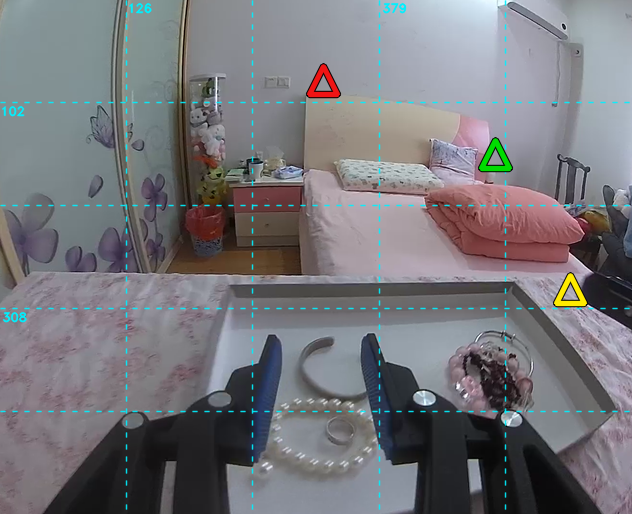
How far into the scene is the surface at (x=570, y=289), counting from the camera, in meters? ~0.349 metres
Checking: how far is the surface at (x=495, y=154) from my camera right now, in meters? ~2.134 metres
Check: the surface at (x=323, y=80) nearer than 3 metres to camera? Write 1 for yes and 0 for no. 1
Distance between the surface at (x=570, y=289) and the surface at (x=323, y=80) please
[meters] ~1.985 metres
